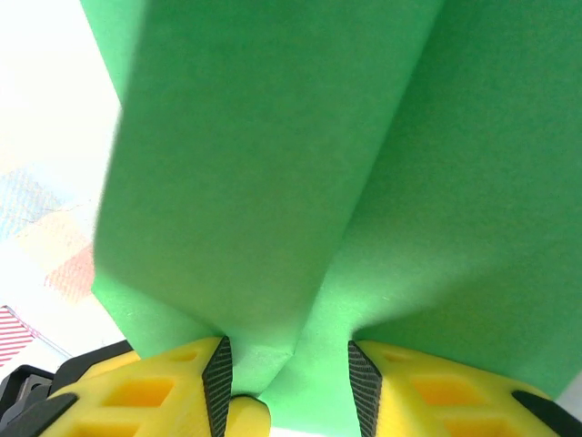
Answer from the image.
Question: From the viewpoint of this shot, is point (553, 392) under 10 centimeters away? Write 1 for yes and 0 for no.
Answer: 1

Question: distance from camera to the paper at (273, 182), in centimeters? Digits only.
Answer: 6

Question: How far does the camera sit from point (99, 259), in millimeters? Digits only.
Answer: 80

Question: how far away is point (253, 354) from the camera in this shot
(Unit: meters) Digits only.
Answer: 0.09

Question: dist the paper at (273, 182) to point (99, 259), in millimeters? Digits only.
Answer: 46

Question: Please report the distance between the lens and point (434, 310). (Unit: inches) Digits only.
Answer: 3

